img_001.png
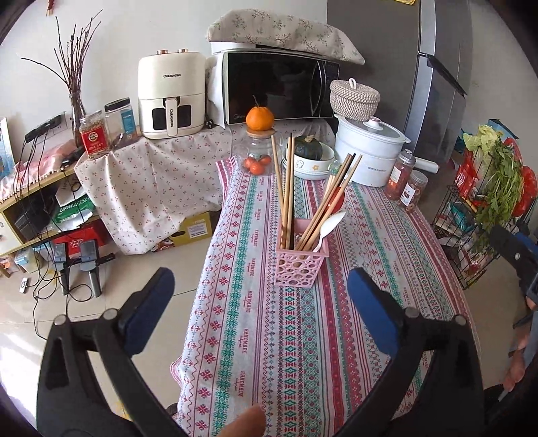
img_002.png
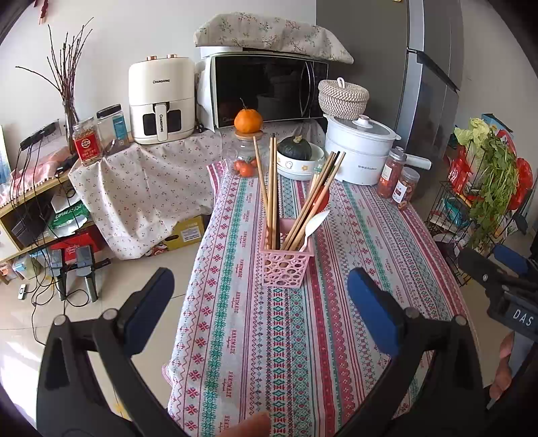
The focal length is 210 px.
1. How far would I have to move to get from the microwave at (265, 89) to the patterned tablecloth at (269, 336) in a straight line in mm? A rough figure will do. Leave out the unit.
681
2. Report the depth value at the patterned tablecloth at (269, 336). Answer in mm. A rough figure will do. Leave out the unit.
269
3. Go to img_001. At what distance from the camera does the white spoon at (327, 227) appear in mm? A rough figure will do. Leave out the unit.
280
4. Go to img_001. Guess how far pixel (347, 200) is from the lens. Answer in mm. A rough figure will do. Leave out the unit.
529
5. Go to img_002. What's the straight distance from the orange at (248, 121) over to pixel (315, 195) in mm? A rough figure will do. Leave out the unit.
329
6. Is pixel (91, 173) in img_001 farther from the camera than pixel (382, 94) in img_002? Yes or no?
No
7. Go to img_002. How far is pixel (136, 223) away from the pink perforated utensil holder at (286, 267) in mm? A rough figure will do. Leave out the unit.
570
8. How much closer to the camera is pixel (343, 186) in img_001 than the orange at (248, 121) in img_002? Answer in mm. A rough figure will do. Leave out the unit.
237
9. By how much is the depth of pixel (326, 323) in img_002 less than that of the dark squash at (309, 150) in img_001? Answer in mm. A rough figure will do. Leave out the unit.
267
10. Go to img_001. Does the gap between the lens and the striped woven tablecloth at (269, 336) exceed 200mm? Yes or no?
Yes
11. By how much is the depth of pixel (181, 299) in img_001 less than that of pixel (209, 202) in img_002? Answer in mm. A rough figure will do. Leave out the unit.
182
